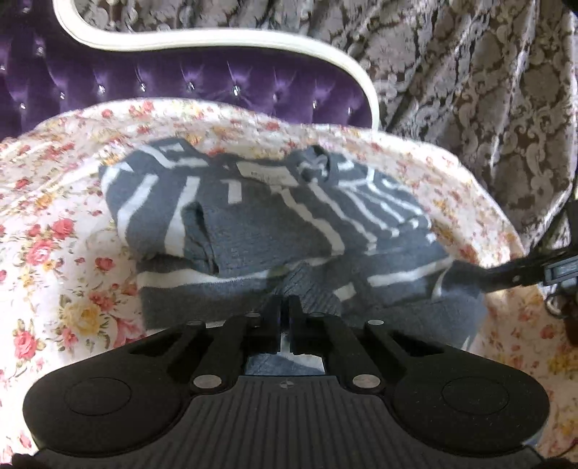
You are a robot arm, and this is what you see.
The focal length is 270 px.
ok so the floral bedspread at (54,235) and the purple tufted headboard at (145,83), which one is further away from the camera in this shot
I'd go with the purple tufted headboard.
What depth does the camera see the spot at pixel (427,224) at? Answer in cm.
It's roughly 32.1 cm from the lens.
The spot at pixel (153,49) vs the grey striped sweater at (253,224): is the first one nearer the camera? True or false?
false
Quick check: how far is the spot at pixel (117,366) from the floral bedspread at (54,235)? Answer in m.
That's roughly 0.184 m.
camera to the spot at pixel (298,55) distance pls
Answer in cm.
Somewhere near 49.9 cm.
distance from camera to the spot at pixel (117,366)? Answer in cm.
Approximately 5.9 cm.
